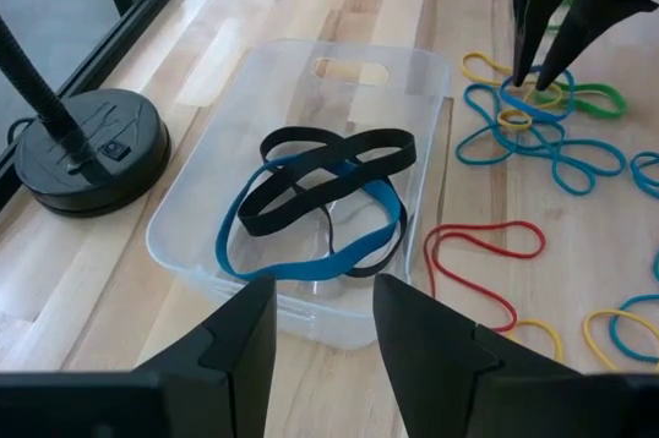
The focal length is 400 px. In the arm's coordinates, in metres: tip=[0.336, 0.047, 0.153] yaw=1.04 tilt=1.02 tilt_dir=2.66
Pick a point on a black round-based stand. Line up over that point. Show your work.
Black round-based stand: at (86, 170)
Spot straight below the gripper: (332, 415)
Gap right in the image ≈ -0.181 m
Gap up in the image ≈ 0.174 m
Image right, in the arm's axes = (cos(yaw), sin(yaw)) = (cos(1.04), sin(1.04)) = (0.506, 0.862)
Image up, in the arm's axes = (-sin(yaw), cos(yaw)) = (-0.862, 0.506)
Move = gap right × image right + gap up × image up = -0.181 × (0.506, 0.862) + 0.174 × (-0.862, 0.506) = (-0.242, -0.068) m
Target = tip + move = (0.336, 0.047) + (-0.242, -0.068) = (0.094, -0.021) m
Length of the move = √((-0.242)² + (-0.068)²) = 0.251 m
Lined up before moving (within 0.02 m)? 0.251 ≥ 0.02, so no
